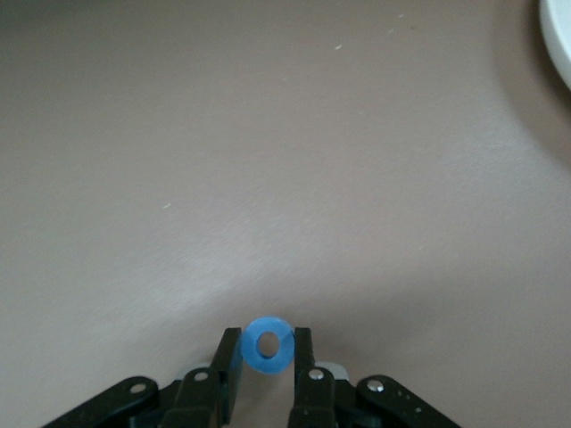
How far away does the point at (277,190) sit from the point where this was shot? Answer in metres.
0.195 meters
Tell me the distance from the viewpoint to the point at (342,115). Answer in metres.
0.209 meters
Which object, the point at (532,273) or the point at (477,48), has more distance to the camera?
the point at (477,48)
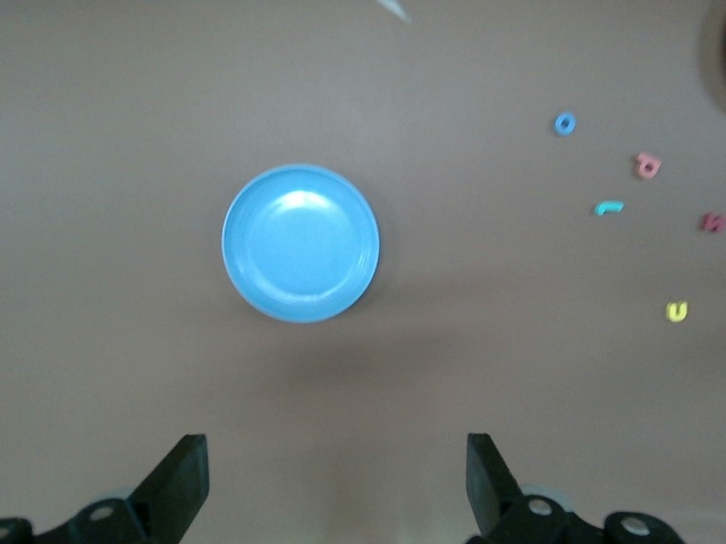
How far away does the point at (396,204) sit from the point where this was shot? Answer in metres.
0.571 meters
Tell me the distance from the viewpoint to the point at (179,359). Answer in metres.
0.601 meters
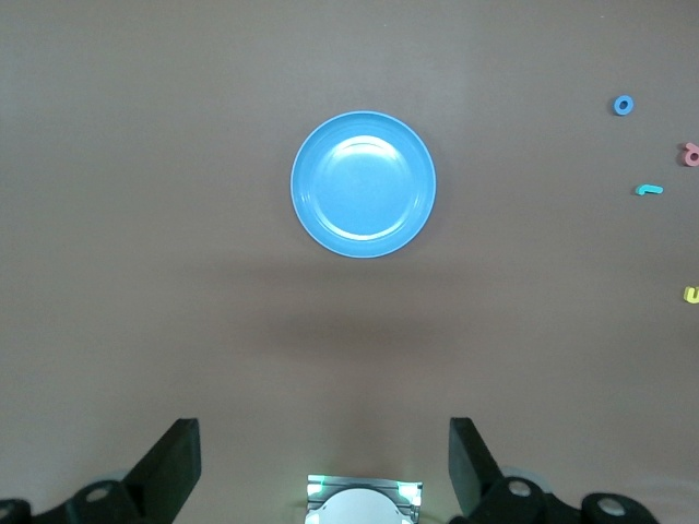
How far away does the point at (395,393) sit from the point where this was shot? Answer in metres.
0.675 meters
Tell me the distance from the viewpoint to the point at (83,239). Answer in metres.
0.621 meters
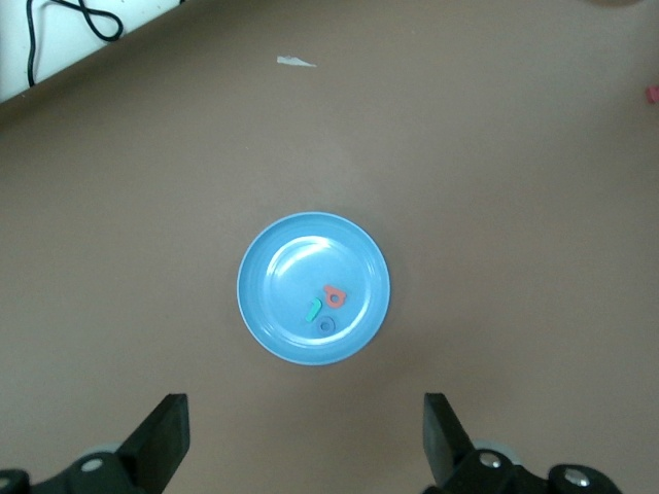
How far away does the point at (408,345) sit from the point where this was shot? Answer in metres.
0.538 meters
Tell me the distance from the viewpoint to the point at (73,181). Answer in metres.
0.539 meters
